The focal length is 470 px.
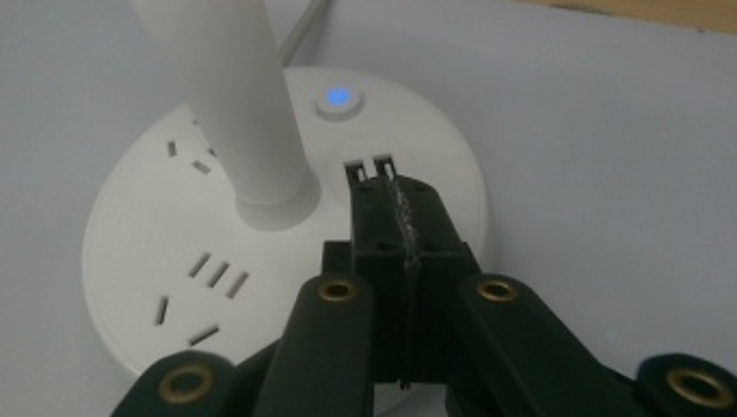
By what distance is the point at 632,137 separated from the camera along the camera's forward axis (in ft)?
0.571

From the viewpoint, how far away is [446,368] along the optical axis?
0.272 feet

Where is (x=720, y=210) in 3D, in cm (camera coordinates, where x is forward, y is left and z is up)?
(15.5, -11.2, -0.1)

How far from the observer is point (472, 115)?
185mm

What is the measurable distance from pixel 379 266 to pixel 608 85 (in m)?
0.156

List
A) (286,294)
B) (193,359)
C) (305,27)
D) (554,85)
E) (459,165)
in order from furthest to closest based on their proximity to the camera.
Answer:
(305,27) > (554,85) > (459,165) > (286,294) > (193,359)

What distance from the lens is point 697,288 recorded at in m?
0.141

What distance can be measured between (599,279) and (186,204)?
0.405 ft

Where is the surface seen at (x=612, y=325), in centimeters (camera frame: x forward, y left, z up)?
(13.7, -6.8, -3.3)

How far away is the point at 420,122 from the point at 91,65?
0.177 metres

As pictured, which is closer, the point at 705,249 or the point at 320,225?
the point at 320,225

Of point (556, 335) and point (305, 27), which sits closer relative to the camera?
point (556, 335)

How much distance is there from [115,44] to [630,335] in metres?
0.254

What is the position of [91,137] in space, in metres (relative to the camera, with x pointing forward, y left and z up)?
(0.193, 0.118, 0.030)

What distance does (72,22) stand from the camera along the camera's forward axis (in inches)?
9.66

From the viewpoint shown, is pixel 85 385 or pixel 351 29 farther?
pixel 351 29

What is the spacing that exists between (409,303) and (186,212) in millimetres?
78

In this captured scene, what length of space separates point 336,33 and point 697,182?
15.8 cm

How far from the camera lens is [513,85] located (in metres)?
0.193

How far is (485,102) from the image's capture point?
0.619ft

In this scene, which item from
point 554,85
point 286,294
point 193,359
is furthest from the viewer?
point 554,85

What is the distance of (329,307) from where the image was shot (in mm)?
69

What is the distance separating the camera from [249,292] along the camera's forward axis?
11.5 centimetres
